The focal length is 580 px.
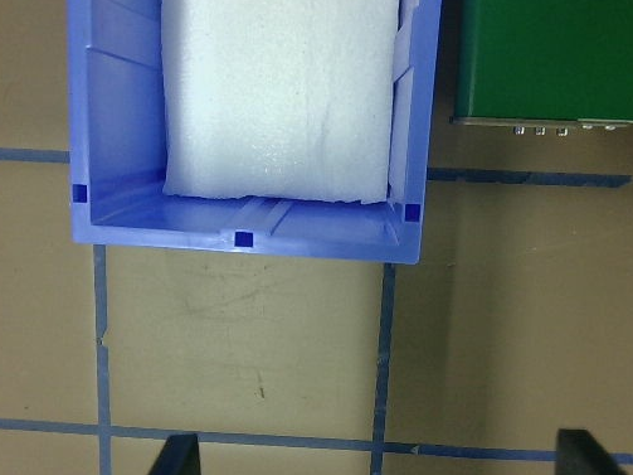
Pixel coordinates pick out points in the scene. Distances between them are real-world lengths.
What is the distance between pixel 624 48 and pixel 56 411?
0.53 meters

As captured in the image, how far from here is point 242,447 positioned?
0.51m

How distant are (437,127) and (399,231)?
6.04 inches

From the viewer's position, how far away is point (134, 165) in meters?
0.39

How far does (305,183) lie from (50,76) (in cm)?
22.0

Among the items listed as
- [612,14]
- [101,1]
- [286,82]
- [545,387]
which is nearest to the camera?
[101,1]

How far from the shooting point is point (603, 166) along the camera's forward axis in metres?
0.45

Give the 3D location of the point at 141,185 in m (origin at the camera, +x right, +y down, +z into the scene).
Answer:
(-0.121, -0.036, 0.408)

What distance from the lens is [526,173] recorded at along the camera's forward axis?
457mm

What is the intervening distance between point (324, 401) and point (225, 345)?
0.10 m

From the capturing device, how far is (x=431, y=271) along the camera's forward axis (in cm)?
47.6

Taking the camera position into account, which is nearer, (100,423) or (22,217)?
(22,217)

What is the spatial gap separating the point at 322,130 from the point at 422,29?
132 mm

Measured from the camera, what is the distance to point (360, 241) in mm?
334

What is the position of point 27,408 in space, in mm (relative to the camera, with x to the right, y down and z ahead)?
(-254, 150, 517)

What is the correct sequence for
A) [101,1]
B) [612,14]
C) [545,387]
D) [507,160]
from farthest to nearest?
[545,387] → [507,160] → [612,14] → [101,1]

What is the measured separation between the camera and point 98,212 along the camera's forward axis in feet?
1.14

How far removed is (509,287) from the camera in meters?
0.47

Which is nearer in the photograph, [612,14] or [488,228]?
[612,14]

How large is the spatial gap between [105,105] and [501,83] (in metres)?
0.25

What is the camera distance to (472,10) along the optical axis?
1.217ft

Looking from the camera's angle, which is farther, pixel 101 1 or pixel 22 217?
pixel 22 217

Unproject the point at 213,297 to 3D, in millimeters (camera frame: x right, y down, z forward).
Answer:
(-86, 50, 489)
